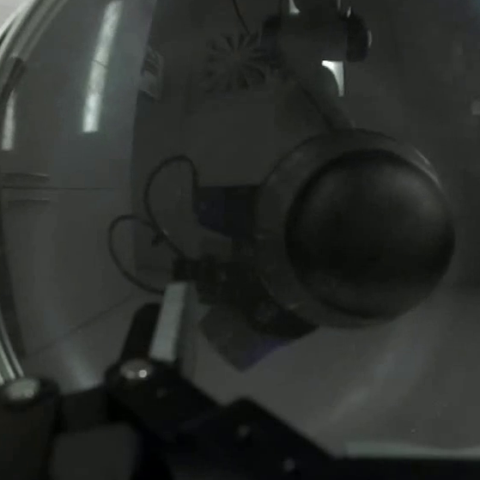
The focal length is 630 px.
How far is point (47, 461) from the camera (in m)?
0.09
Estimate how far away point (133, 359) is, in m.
0.12
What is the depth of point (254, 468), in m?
0.09
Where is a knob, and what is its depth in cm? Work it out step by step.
Pixel: (370, 235)
Edges: (314, 292), (427, 179)
Apparent span = sqrt((427 - 314)**2 + (292 - 179)**2) = 160 px
Real span ~ 4.6 cm
Depth = focal length * real span / apparent span = 630 * 4.6 / 160 = 18.1 cm
